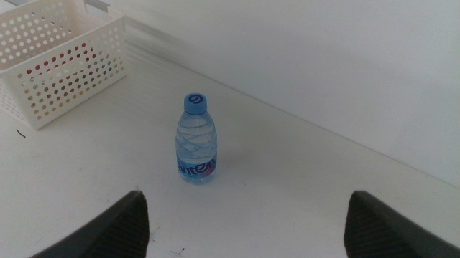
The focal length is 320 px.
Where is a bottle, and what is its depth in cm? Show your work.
Location: (195, 140)
Edge pixels: (175, 138), (216, 138)
Span in pixels = 216 - 175 = 41 px
Physical span: about 6.2 cm
Distance = focal length * physical span / span in pixels = 320 * 6.2 / 41 = 48.4 cm
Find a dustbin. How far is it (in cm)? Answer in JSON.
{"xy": [62, 58], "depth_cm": 56.4}
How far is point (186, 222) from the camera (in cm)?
49.3
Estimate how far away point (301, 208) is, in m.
0.53
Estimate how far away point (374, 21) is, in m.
0.49
